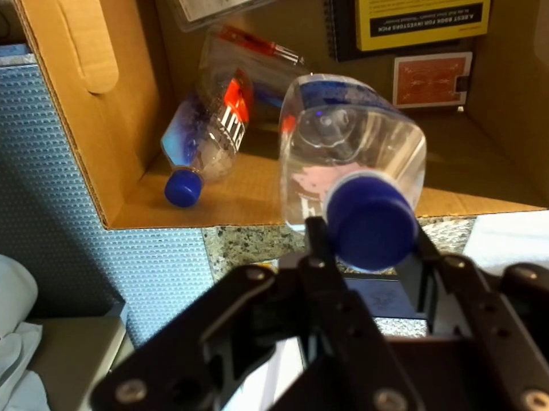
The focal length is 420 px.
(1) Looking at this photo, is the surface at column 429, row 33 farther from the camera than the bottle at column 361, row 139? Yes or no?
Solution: Yes
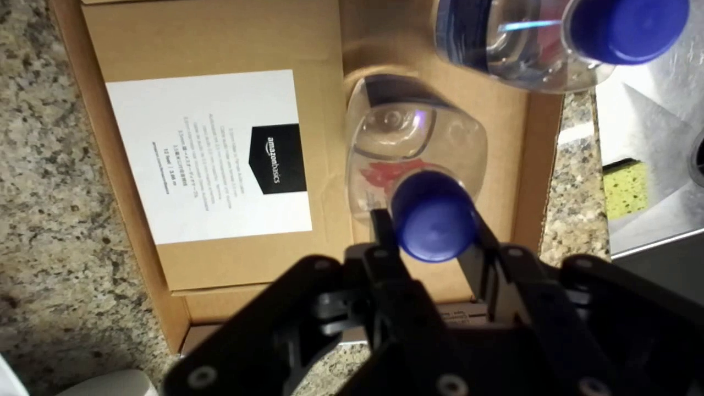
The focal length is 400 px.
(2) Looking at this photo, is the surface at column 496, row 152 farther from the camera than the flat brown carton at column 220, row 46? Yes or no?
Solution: Yes
